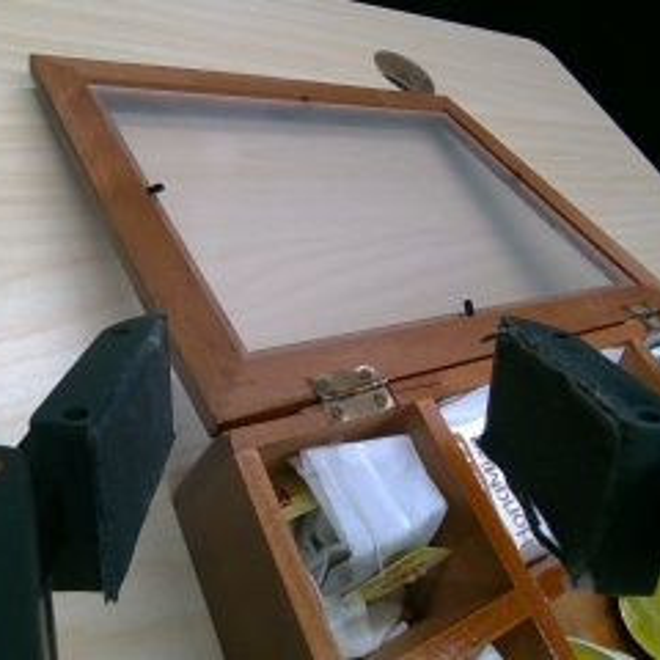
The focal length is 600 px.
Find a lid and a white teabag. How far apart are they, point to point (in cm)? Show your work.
Lid: pixel (336, 226), depth: about 29.0 cm
White teabag: pixel (375, 488), depth: about 16.2 cm
Difference in the image plane: about 9.3 cm
Depth difference = 29.0 - 16.2 = 12.8 cm
Distance = sqrt(difference in the image plane^2 + depth difference^2) = sqrt(9.3^2 + 12.8^2) = 15.8 cm
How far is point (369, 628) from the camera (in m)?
0.166
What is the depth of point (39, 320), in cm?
19.9
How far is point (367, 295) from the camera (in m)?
0.270
